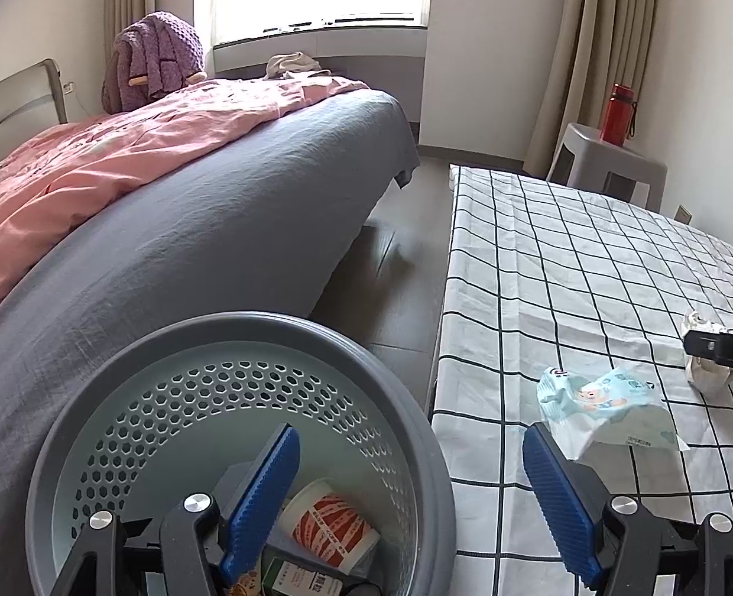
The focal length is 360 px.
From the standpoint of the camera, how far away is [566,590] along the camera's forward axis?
11.1 centimetres

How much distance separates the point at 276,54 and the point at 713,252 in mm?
2388

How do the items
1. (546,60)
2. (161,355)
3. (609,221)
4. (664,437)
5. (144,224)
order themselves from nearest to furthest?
(664,437)
(161,355)
(144,224)
(609,221)
(546,60)

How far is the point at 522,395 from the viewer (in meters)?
0.203

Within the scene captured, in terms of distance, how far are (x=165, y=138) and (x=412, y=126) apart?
1881 millimetres

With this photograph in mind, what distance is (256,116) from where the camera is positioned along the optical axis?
56.9 cm

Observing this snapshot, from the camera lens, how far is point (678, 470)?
149 millimetres

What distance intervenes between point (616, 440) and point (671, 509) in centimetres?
6.3

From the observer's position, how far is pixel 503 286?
0.285 meters

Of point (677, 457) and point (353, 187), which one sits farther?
point (353, 187)

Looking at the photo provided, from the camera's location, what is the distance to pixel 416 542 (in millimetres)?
130

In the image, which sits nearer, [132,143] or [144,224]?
[144,224]

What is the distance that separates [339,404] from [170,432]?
6.08 inches

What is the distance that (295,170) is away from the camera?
0.527m

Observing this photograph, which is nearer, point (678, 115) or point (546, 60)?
point (678, 115)

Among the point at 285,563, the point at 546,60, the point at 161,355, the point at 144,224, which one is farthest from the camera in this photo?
the point at 546,60

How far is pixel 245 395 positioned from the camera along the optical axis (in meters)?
0.274

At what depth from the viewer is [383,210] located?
4.589ft

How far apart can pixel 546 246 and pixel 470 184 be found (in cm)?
13.3

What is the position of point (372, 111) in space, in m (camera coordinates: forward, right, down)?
(0.834, 0.002, -0.472)

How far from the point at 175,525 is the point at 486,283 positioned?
27.0 centimetres

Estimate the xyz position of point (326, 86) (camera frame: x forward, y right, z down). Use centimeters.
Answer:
(81.8, -11.6, -54.5)

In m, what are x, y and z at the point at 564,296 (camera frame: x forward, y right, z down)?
(0.282, 0.170, -0.005)
